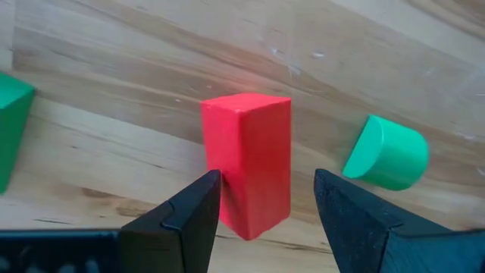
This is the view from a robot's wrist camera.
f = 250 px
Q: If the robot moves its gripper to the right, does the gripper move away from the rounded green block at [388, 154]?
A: no
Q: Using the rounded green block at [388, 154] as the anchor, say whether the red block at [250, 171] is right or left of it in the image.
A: left
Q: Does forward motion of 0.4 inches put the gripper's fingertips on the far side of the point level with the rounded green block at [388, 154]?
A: no
